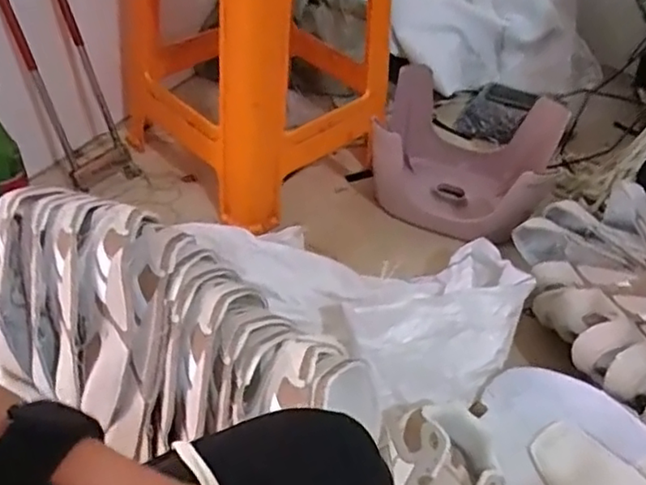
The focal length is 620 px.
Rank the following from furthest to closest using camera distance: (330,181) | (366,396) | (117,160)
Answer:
1. (330,181)
2. (117,160)
3. (366,396)

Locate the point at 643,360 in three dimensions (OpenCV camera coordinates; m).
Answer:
(0.380, 0.140, 0.737)

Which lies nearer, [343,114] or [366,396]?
[366,396]

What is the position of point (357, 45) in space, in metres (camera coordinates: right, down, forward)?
(0.077, -0.434, 1.375)

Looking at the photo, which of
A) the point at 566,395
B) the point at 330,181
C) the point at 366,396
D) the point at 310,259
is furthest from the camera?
the point at 330,181

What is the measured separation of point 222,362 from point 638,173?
0.79 meters

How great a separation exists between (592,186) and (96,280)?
0.88 metres

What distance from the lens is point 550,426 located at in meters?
0.73

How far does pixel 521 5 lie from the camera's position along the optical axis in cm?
131.2

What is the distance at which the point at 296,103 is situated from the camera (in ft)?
3.97

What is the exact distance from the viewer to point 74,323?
0.65 meters

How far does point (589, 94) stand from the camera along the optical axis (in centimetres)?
120.4

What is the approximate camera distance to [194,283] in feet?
2.10

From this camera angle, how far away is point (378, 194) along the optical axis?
1137mm

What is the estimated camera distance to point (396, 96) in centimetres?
117.4

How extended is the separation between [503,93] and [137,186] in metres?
0.77

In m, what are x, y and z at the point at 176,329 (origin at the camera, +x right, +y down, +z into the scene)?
(-0.143, 0.085, 0.609)

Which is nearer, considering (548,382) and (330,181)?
(548,382)

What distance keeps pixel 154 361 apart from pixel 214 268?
127 mm

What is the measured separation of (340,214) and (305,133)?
0.19m

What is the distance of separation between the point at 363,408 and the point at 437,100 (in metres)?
0.85

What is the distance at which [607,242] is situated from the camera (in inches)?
35.59

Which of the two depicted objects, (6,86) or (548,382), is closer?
(548,382)
